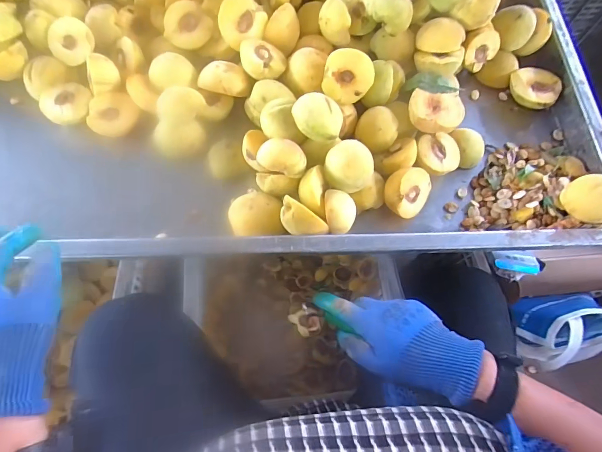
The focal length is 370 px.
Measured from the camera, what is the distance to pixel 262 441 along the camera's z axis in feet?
0.88

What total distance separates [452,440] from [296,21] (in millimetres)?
570

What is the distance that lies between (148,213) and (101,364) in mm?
194

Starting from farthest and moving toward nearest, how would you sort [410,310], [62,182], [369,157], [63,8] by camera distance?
1. [63,8]
2. [62,182]
3. [369,157]
4. [410,310]

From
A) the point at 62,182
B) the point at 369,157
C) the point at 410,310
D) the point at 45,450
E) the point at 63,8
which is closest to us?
the point at 45,450

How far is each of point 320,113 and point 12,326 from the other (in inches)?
15.14

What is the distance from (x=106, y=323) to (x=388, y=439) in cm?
34.2

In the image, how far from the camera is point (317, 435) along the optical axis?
276mm

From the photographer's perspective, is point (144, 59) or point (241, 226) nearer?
point (241, 226)

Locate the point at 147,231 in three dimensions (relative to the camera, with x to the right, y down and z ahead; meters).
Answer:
(-0.204, 0.007, 0.491)

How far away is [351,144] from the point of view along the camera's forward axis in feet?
1.53

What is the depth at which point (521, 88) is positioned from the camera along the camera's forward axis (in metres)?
0.59

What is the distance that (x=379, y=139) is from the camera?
511mm

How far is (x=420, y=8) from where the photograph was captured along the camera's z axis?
21.97 inches

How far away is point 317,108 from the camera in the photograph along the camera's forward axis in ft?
1.55

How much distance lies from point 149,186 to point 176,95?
0.13m

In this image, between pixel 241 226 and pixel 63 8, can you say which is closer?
pixel 241 226

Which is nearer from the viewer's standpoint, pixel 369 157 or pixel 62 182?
pixel 369 157

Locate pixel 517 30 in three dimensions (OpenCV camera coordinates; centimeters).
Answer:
(35.0, -31.6, 58.7)

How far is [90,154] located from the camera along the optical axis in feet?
1.77

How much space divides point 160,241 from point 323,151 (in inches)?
9.32

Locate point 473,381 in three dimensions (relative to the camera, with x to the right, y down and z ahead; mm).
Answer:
(162, 146, 342)

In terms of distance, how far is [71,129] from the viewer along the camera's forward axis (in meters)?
0.56
